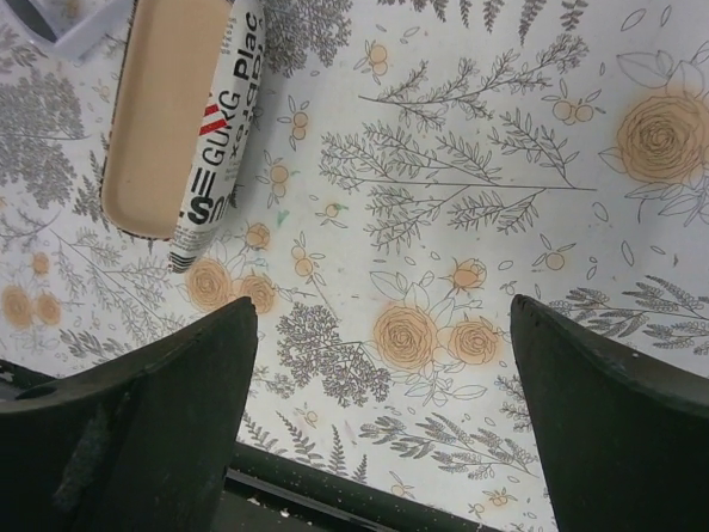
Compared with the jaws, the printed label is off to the left.
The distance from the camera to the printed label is 24 centimeters.
